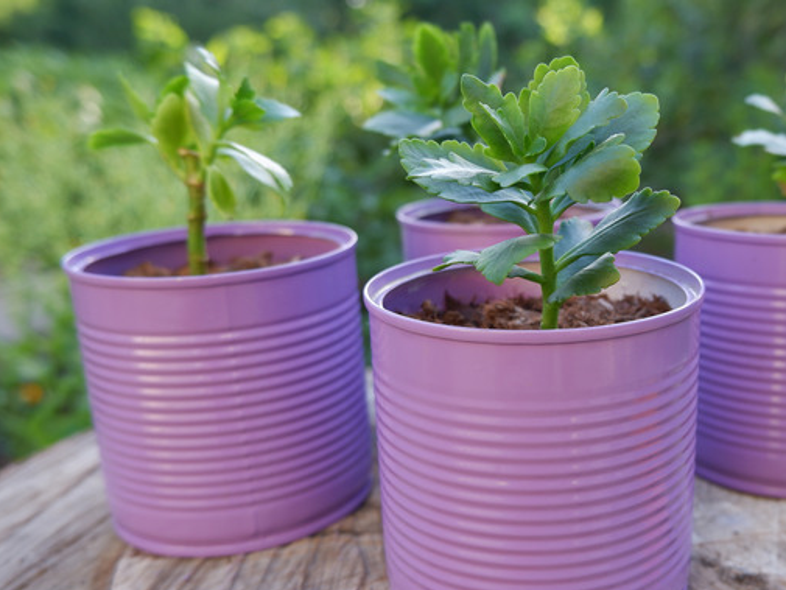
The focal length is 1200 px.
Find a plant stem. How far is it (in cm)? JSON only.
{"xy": [547, 270], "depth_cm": 37.0}
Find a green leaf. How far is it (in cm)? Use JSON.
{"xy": [456, 172], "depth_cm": 35.1}
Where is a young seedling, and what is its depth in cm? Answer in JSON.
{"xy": [548, 178], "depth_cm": 36.0}
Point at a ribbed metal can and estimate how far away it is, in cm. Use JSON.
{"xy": [536, 469], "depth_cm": 35.8}
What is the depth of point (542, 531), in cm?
36.5
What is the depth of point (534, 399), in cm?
35.2
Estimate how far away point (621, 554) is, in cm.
37.5
